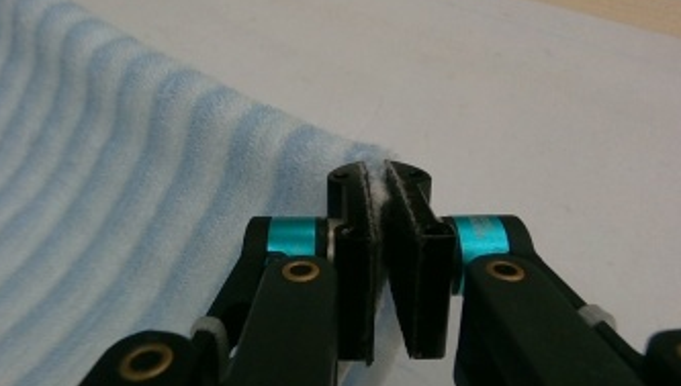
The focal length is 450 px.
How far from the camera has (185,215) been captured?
15.4 centimetres

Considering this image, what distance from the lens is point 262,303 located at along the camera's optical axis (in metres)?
0.061

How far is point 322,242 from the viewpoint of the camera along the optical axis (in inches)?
3.18

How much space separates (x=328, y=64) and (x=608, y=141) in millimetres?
129

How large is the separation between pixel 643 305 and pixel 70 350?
176 mm

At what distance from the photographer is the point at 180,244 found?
14.8 cm

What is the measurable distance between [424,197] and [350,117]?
11.4 cm

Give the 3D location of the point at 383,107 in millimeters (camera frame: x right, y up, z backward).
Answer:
(19, 39, -201)

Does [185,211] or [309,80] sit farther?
[309,80]

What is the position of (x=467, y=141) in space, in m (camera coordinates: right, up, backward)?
(0.052, 0.021, -0.184)

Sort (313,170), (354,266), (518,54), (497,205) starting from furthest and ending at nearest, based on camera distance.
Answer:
(518,54) > (497,205) > (313,170) > (354,266)

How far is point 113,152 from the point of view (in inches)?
6.88

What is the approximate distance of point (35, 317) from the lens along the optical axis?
0.476 ft

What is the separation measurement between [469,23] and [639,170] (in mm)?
112

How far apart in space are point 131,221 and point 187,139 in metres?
0.036

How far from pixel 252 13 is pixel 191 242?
16.3 cm

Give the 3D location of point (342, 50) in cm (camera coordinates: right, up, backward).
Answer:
(0.1, 7.4, -22.9)

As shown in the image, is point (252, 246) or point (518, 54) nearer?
point (252, 246)

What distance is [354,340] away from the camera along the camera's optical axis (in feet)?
0.264

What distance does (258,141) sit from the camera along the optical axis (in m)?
0.149

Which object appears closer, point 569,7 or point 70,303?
point 70,303

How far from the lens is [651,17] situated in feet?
0.744

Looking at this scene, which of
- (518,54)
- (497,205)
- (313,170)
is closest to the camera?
(313,170)
